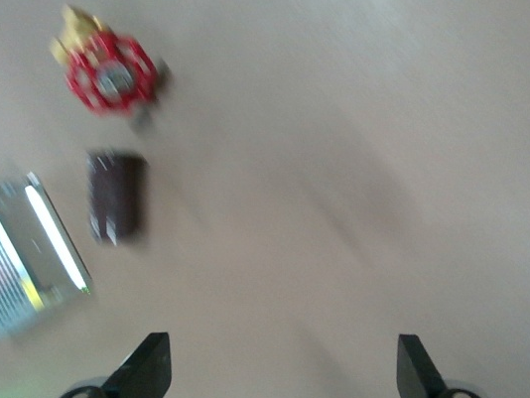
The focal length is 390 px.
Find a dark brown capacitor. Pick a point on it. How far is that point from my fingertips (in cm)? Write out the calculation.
Where the fingertips would meet: pixel (283, 355), depth ≈ 16.4 cm
Dark brown capacitor: pixel (117, 199), depth ≈ 26.3 cm
Ahead = object depth - fingertip depth = 26.3 - 16.4 = 9.9 cm
Right of the fingertips ≈ -12.1 cm
Down from the fingertips ≈ -7.0 cm
Total distance = √(ahead² + right² + down²) = √(9.9² + (-12.1)² + (-7.0)²) = 17.1 cm
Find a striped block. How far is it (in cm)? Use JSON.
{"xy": [27, 255], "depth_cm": 28.1}
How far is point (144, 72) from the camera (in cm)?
24.3
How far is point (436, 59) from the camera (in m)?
0.200
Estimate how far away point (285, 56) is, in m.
0.226
